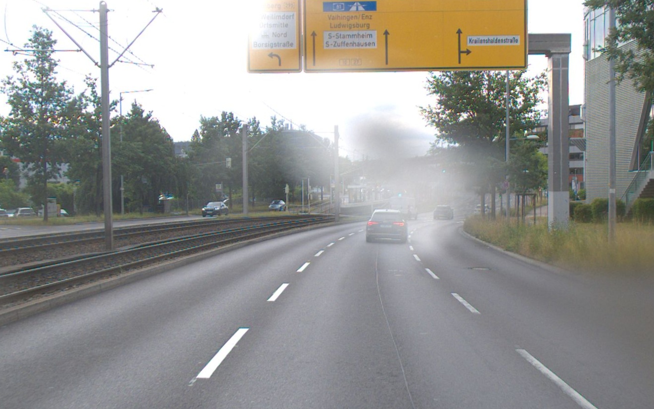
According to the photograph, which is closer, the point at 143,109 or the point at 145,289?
the point at 145,289

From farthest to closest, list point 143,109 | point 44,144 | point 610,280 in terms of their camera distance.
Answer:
point 143,109 → point 44,144 → point 610,280

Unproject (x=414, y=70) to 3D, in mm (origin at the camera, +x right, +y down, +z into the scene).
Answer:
(3137, -4551, 28466)

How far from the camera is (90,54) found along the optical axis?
2635cm

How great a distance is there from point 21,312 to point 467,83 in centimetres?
3848

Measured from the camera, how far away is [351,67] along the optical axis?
1128 inches

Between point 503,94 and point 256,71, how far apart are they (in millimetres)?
21735

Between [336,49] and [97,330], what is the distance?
66.4 ft

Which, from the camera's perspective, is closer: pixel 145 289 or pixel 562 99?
pixel 145 289

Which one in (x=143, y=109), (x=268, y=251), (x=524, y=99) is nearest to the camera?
(x=268, y=251)

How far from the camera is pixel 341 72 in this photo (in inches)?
1132

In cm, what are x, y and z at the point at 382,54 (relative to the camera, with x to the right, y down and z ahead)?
(200, -511, 2856)

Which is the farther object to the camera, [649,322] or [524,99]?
[524,99]

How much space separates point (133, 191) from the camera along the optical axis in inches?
3103

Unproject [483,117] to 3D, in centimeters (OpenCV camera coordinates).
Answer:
(886, -466, 4476)

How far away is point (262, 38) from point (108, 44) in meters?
5.42

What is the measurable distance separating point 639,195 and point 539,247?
20942mm

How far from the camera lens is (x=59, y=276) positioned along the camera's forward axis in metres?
17.9

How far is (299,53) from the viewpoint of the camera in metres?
28.8

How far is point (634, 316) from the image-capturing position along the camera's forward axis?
1197 centimetres

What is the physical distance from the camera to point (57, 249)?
24.3 m

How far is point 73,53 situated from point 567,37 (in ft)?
55.3

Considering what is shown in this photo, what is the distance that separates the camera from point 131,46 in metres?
26.2
